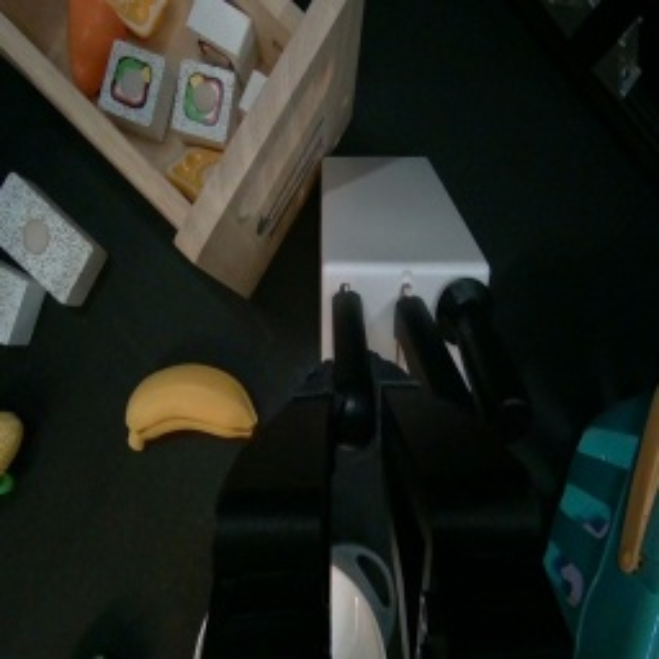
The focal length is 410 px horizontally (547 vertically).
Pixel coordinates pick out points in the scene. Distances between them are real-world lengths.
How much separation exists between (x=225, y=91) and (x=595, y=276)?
27.4 cm

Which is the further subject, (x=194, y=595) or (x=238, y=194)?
(x=194, y=595)

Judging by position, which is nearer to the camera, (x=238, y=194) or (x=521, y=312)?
(x=238, y=194)

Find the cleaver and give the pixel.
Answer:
(351,341)

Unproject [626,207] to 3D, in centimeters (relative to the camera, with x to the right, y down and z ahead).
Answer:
(21.2, -6.6, 28.5)

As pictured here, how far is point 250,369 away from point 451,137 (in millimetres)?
191

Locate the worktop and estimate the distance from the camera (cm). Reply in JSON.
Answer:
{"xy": [104, 361], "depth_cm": 29.1}

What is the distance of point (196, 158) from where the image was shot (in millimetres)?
284

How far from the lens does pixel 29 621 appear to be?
283 millimetres

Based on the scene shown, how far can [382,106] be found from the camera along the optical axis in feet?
0.97

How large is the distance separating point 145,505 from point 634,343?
355mm

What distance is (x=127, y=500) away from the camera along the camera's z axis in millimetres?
285

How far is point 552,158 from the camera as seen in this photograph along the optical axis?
11.36 inches

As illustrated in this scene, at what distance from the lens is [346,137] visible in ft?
0.97

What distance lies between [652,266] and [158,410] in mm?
349

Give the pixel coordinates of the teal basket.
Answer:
(606,503)

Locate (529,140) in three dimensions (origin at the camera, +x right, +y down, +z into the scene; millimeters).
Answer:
(144, -103, 290)

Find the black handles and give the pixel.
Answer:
(438, 348)

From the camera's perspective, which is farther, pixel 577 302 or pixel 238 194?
pixel 577 302

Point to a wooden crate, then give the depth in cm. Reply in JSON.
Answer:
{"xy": [240, 178], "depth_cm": 17.0}

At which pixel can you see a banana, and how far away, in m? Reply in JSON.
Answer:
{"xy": [199, 405], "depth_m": 0.265}

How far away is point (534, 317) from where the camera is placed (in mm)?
283

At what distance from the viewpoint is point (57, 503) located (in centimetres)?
28.7
